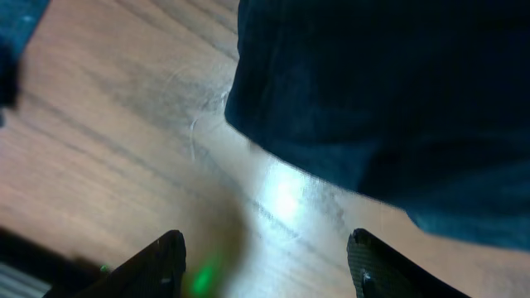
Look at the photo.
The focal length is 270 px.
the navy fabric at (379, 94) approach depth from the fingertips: 3.3 centimetres
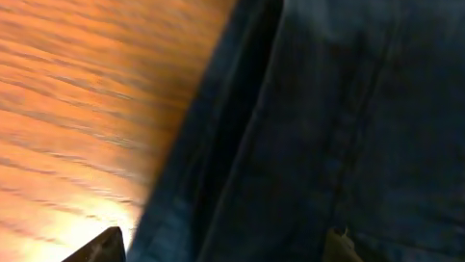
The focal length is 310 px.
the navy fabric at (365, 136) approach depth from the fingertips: 6.5 centimetres
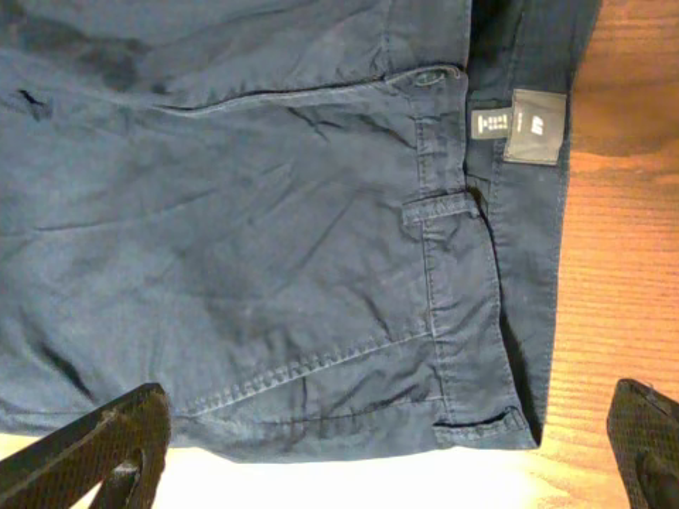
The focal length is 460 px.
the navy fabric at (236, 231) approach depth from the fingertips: 20.3 centimetres
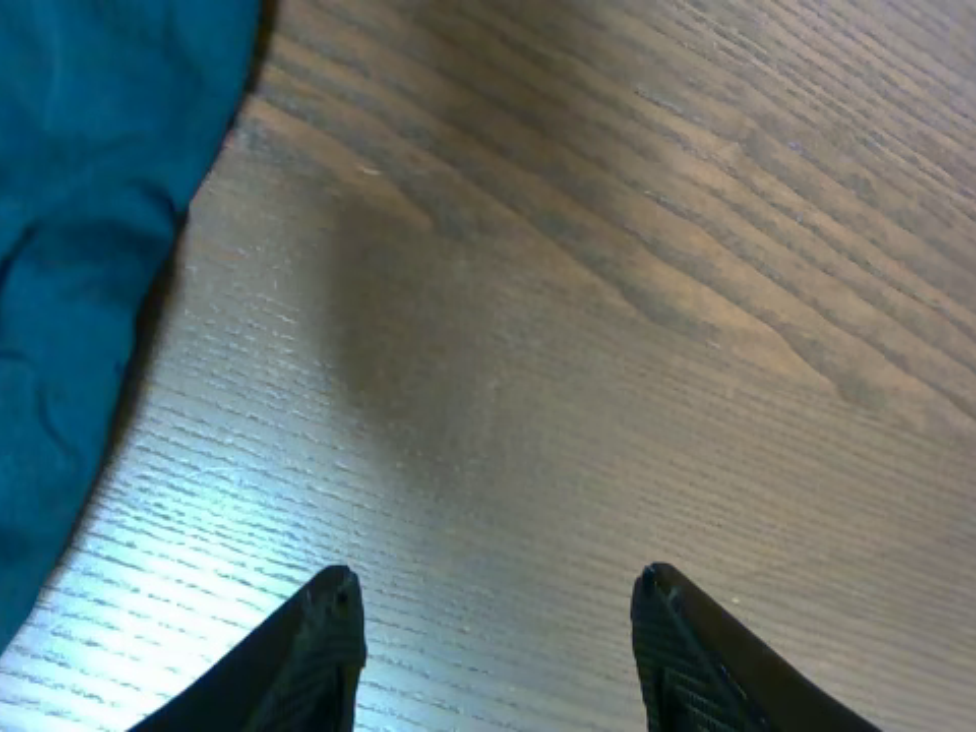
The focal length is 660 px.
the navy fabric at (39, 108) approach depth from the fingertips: 9.8 centimetres
